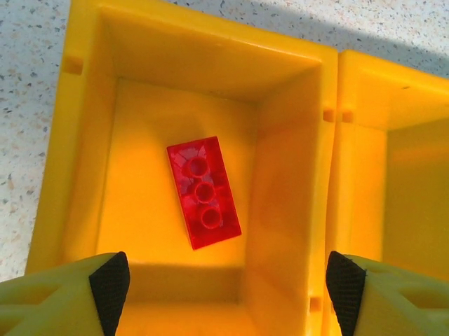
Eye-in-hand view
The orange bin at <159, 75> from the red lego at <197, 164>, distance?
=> Approx. 5.8cm.
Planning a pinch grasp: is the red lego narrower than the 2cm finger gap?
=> No.
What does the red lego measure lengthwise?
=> Approx. 6.4cm.
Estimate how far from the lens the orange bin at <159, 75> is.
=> Approx. 16.2cm.
